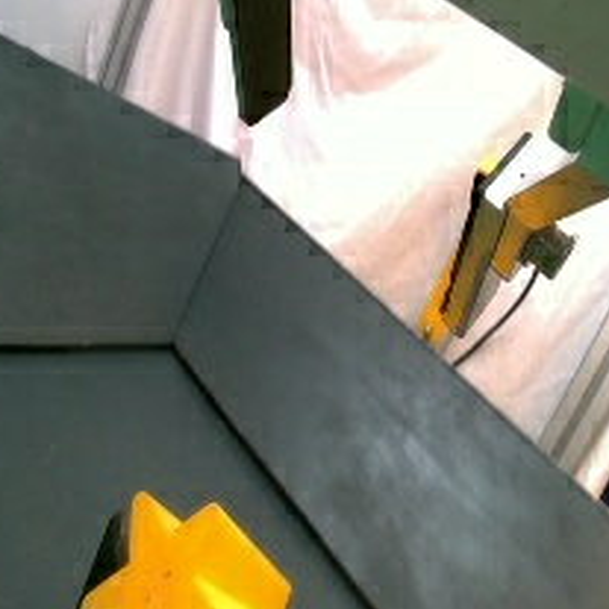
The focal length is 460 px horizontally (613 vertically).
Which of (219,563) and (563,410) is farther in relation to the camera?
(563,410)

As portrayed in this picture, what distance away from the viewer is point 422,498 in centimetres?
43.6

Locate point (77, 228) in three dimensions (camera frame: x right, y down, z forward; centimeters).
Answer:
(-21.7, -5.5, 44.6)

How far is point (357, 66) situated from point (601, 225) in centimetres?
39.0

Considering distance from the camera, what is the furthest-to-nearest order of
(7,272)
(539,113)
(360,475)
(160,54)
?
(160,54) → (539,113) → (360,475) → (7,272)

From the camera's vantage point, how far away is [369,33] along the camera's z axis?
2.305 ft

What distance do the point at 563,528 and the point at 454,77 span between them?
1.470 feet

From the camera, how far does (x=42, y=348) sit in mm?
413

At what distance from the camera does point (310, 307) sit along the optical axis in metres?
0.55

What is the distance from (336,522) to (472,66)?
485 mm

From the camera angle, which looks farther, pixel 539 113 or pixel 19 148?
pixel 539 113

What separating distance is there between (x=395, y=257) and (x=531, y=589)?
346 millimetres

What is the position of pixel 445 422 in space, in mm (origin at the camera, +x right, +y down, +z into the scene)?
(146, 91, 473)

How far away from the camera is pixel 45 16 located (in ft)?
2.87

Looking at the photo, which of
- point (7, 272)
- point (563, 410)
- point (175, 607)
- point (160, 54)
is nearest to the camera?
point (175, 607)

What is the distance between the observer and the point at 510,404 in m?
0.56

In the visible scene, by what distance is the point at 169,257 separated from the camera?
0.54 meters

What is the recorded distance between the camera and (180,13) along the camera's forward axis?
2.934ft

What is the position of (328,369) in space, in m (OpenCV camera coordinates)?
(0.026, 0.053, 0.508)

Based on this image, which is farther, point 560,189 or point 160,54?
point 160,54

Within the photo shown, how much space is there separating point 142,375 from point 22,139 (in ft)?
0.64

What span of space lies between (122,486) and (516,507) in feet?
1.14

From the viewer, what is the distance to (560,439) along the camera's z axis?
0.50m
